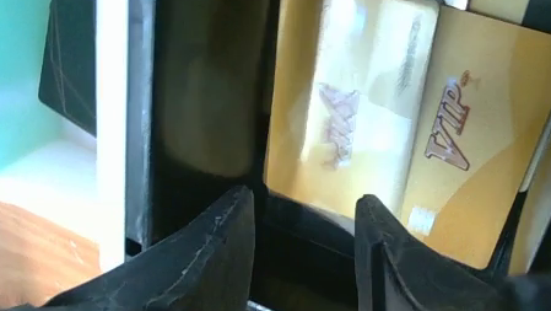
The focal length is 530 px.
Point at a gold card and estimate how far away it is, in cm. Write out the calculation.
Location: (356, 33)
Edge pixels: (274, 87), (417, 113)
Apparent size = √((417 - 274)² + (113 - 87)²) = 145 px
Physical size ≈ 5.3 cm
Distance from the camera = focal length · physical size / apparent size = 530 · 5.3 / 145 = 19.4 cm
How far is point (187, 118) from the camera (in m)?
0.157
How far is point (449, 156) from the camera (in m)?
0.182
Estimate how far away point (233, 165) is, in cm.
19.1
